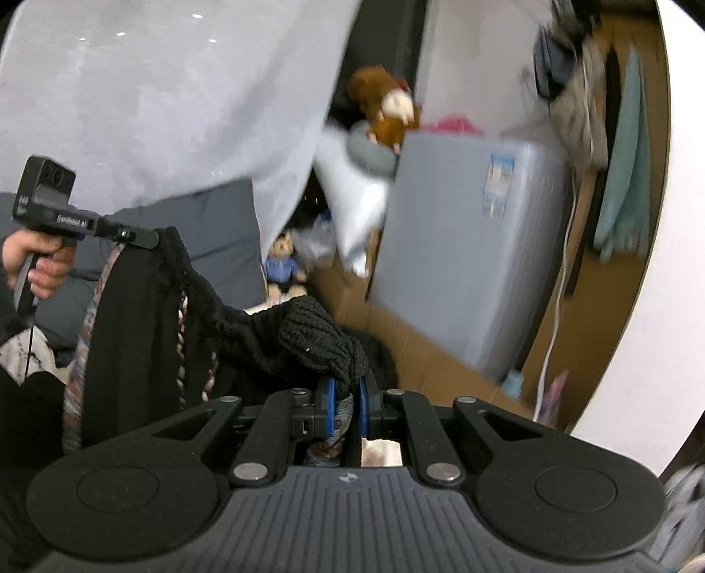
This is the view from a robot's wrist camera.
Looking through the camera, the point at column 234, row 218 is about 989mm away.
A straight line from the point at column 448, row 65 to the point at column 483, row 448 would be 1525mm long.
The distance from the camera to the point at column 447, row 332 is 833mm.
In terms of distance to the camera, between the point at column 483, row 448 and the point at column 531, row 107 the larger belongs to the point at column 531, row 107.
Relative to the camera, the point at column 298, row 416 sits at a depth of 86mm.
